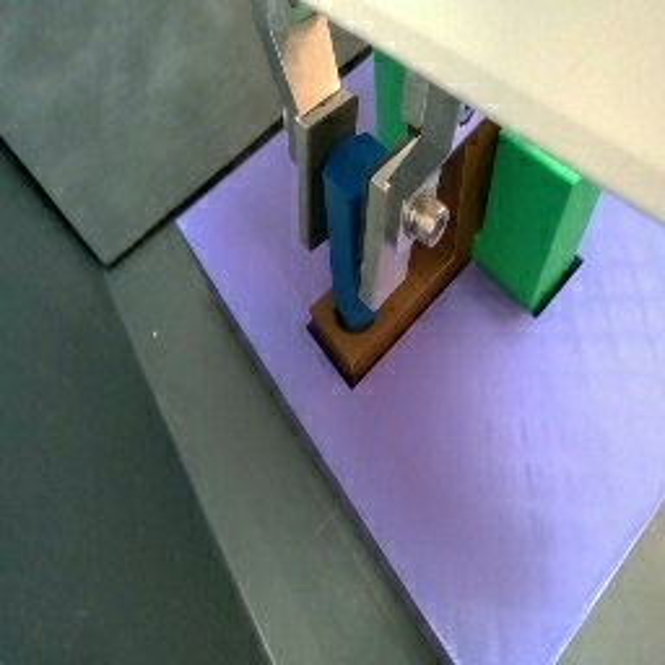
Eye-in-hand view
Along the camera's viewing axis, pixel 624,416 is 151 mm out.
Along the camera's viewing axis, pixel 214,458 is 230 mm out.
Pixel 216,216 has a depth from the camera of 230 mm.
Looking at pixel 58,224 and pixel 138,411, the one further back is pixel 58,224.
